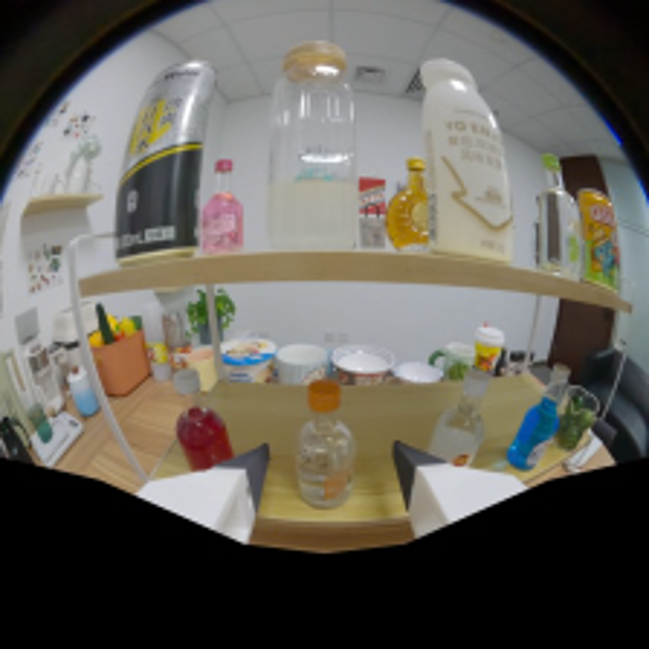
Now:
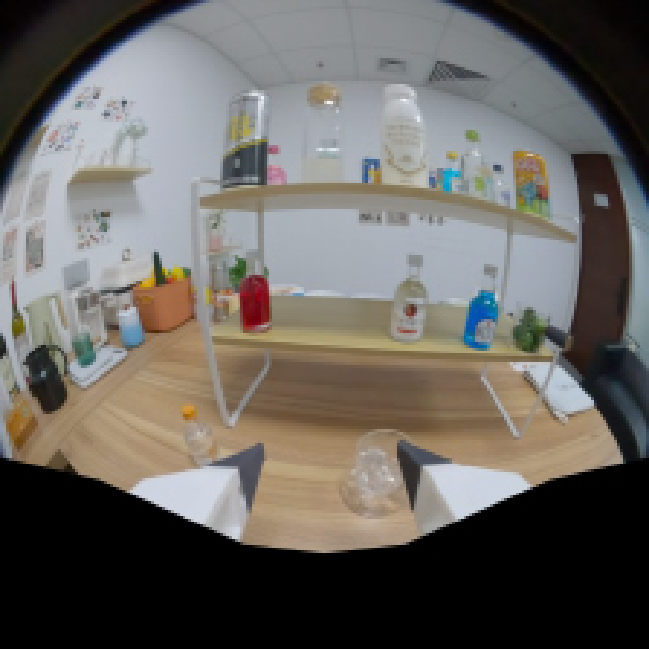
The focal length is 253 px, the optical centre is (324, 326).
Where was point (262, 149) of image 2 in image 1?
[188, 164]
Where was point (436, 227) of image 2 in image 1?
hidden
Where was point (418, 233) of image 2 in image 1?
hidden
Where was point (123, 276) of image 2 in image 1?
[72, 329]
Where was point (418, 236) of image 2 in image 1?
hidden
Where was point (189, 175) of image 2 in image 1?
hidden
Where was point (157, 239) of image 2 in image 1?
hidden
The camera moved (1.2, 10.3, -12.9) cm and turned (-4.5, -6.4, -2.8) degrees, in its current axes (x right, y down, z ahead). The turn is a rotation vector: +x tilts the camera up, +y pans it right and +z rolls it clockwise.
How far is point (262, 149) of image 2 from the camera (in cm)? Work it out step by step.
In image 1: (188, 164)
Lens distortion: too large to triangulate
Depth by eye ~ 22.9 cm
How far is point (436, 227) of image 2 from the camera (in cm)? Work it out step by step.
In image 1: hidden, so can't triangulate
Depth by eye ~ 182.5 cm
